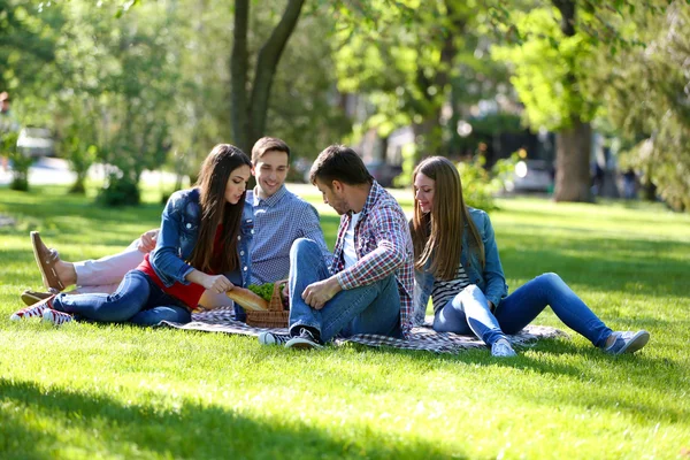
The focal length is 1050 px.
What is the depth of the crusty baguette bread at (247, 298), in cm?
737.7
